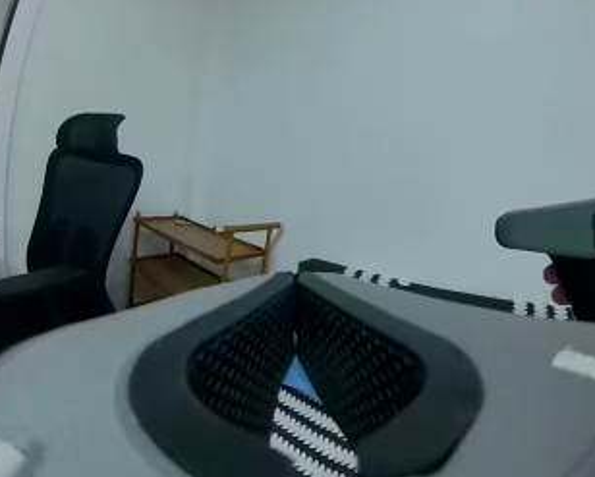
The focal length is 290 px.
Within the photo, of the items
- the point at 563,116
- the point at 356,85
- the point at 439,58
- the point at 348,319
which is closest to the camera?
the point at 348,319

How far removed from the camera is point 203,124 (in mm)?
1455

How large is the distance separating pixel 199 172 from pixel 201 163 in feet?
0.176

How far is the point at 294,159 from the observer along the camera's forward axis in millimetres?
1189

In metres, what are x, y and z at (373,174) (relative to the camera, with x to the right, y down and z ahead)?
(0.278, -0.221, 1.026)

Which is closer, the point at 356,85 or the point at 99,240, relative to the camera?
the point at 99,240

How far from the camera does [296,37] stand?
1.090 metres

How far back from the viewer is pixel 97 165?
32.80 inches

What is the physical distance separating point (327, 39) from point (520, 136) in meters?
0.838

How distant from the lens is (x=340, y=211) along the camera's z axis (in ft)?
3.664

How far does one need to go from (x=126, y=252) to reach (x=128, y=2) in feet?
3.997

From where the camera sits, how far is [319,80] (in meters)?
1.069

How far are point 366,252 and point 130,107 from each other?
1219 mm

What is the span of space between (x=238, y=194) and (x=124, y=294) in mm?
789

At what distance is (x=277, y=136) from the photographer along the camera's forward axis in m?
1.220

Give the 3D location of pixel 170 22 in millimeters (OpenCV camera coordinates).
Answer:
(-674, -1057, 1137)

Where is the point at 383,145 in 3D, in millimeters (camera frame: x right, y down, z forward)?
(312, -320, 987)

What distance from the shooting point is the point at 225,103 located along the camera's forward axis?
136.0cm

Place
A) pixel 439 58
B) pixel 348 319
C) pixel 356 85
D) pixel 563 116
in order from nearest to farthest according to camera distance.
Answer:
1. pixel 348 319
2. pixel 563 116
3. pixel 439 58
4. pixel 356 85

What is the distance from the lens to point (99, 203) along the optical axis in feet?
2.711

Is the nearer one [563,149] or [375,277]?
[563,149]

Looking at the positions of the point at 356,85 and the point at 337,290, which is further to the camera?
the point at 356,85

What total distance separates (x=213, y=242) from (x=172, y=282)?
0.894 ft
